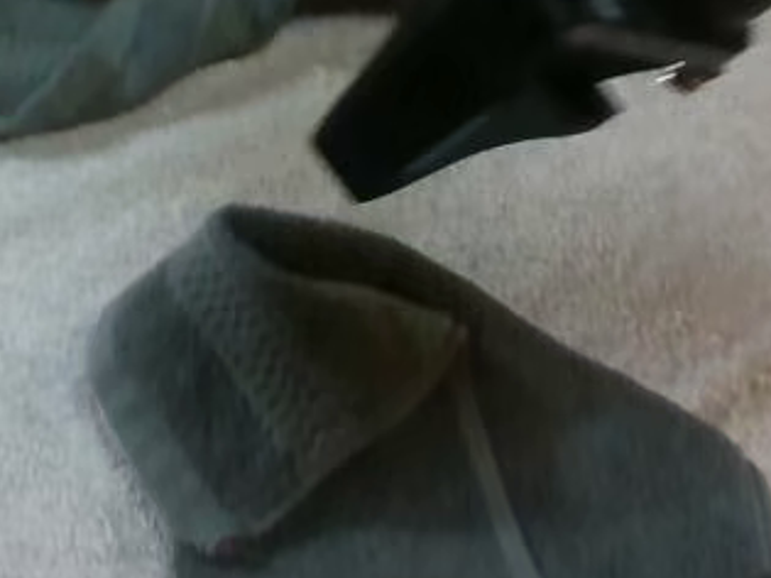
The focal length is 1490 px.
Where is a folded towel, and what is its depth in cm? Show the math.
Pixel: (409, 473)
Endpoints: (128, 454), (742, 454)
Apparent size = 742 - 128 = 614 px
True size: about 18.7 cm
Distance = focal length * true size / apparent size = 1490 * 18.7 / 614 = 45.4 cm
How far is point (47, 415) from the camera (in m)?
0.443
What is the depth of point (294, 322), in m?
0.451
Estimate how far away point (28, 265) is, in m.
0.482
